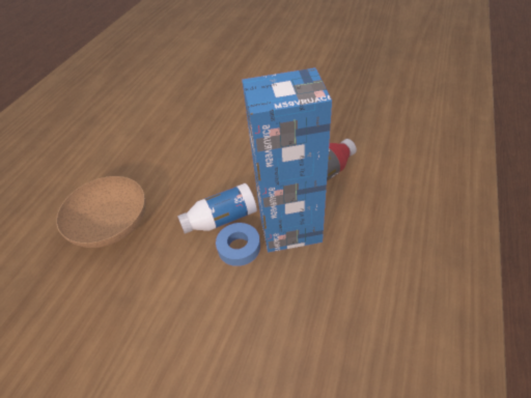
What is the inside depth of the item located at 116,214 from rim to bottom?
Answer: 3.6cm.
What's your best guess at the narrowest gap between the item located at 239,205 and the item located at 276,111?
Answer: 0.6cm.
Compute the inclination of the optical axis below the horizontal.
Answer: 49°.
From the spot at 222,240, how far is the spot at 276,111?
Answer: 25.3cm.
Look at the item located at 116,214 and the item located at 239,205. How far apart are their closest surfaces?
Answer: 5.5cm.
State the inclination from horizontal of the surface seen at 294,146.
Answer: 90°.
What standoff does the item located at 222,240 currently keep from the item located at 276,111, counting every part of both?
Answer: 0.9cm.
